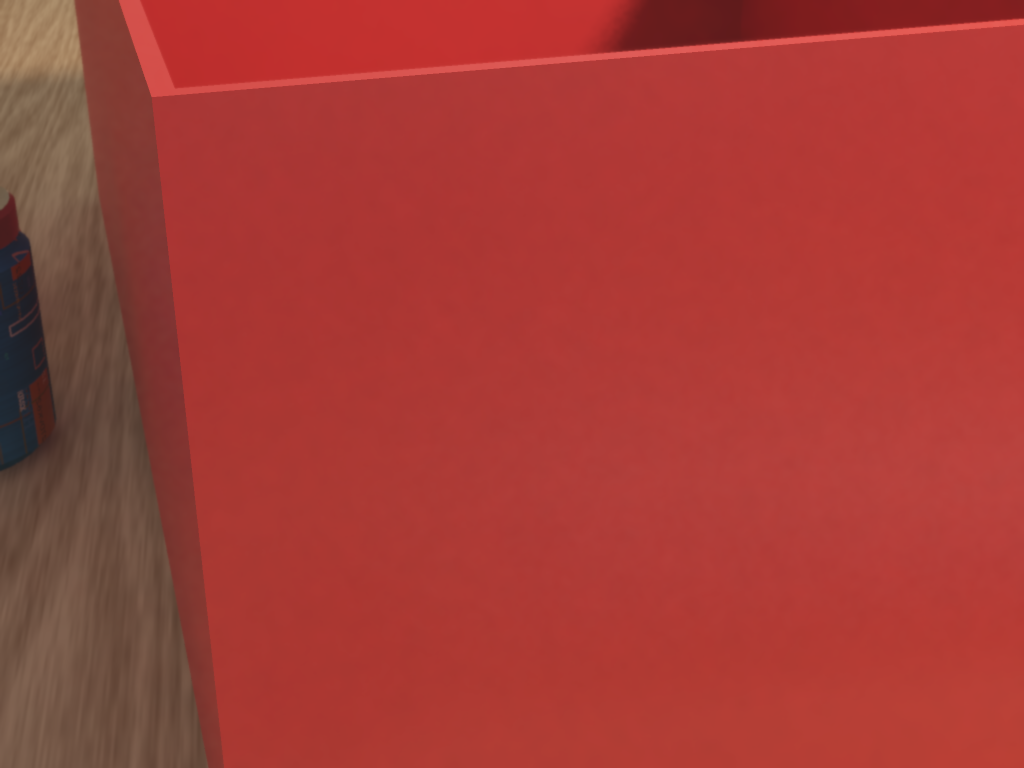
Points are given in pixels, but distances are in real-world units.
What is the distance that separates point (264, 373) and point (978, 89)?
169mm

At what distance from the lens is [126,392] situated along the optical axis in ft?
2.243

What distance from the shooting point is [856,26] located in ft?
2.756

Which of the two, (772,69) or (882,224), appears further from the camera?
(882,224)

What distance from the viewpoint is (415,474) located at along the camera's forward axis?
13.84 inches

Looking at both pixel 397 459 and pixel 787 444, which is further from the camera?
pixel 787 444

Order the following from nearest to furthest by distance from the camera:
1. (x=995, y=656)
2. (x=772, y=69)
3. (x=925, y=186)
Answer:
(x=772, y=69) → (x=925, y=186) → (x=995, y=656)

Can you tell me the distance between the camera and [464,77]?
0.316 metres

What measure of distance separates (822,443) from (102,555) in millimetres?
292

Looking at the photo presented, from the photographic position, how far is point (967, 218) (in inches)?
14.37

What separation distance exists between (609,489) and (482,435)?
0.118ft

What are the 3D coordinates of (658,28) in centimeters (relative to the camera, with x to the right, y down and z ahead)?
(8.9, -21.6, 96.4)

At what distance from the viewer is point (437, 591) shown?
367mm

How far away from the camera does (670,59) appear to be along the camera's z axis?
327 millimetres

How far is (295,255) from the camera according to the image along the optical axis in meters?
0.322

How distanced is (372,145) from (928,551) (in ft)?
0.606

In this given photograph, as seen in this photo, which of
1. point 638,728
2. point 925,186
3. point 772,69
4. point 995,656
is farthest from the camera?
point 995,656

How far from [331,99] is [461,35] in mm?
638

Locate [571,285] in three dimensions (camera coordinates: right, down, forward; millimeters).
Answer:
(13, -21, 343)

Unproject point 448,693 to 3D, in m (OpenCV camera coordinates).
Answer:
(-0.015, 0.074, 0.380)

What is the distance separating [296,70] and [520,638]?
597 millimetres

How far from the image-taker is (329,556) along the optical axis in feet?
1.162

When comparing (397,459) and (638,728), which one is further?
(638,728)
